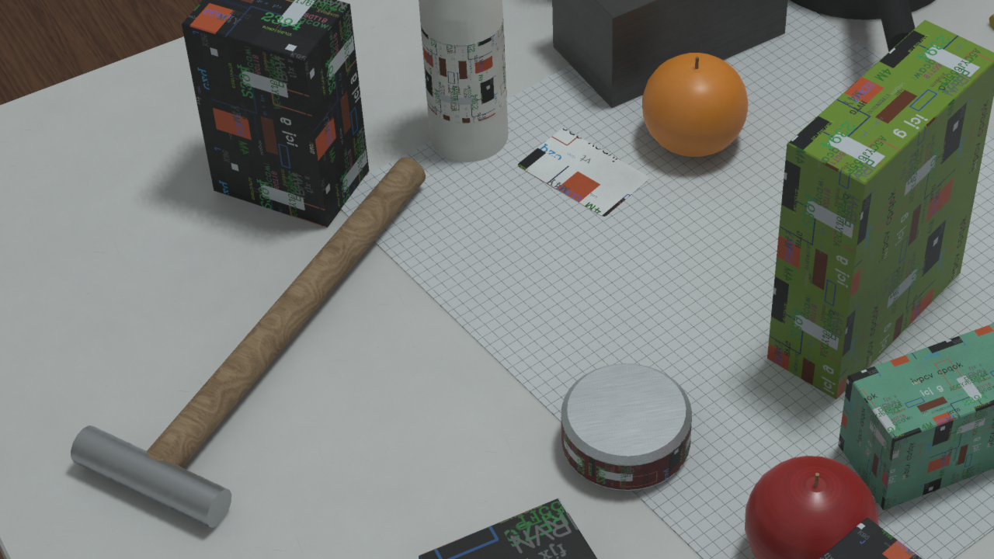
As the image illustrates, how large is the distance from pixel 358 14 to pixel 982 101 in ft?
1.85

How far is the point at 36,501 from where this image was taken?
1.33 metres

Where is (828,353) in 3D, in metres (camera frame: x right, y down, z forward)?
(0.218, 0.049, 1.340)

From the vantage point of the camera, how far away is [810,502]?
1217 mm

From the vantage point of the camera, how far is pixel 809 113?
1.56 m

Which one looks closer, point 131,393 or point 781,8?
point 131,393

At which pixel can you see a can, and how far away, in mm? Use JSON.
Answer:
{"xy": [626, 426], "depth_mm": 1311}

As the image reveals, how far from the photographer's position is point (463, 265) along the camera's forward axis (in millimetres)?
1462

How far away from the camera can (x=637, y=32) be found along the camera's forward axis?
1.53 meters

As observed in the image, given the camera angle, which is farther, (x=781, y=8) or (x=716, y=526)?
(x=781, y=8)

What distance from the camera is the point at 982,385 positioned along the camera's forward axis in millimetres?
1276

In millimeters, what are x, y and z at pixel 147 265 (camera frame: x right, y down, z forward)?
(-253, -10, 1476)

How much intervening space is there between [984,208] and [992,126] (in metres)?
0.09

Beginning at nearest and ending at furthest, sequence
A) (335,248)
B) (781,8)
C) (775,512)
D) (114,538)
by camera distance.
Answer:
(775,512) → (114,538) → (335,248) → (781,8)

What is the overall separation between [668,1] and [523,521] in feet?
1.50

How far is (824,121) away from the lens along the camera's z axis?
1.25m

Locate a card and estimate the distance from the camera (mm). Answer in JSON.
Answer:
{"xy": [583, 172], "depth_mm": 1522}

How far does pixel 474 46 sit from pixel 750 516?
414 millimetres

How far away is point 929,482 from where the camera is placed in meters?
1.30
